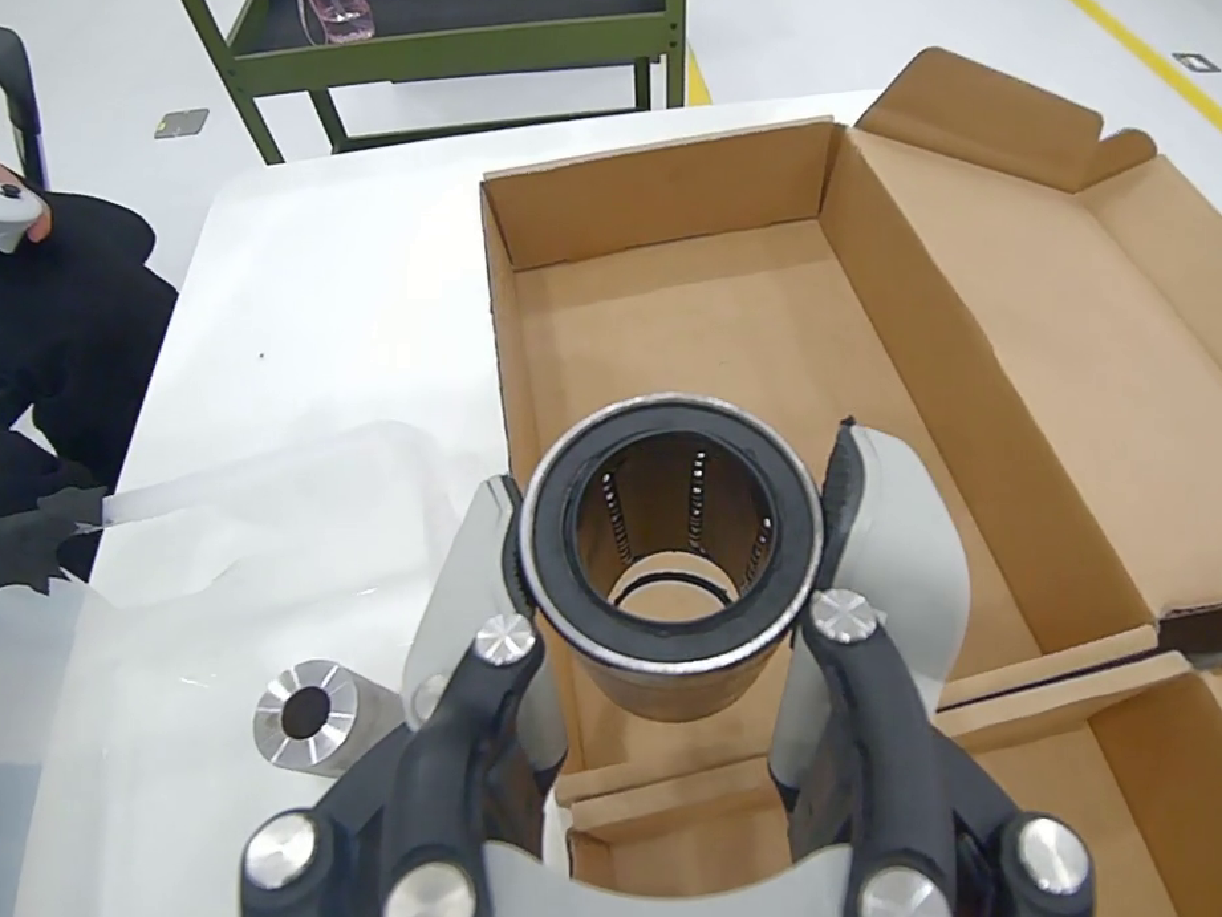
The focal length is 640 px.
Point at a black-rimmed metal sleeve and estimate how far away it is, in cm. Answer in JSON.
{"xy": [664, 673], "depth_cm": 9.7}
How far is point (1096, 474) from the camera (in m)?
0.241
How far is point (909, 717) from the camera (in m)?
0.076
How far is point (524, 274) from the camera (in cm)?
39.1
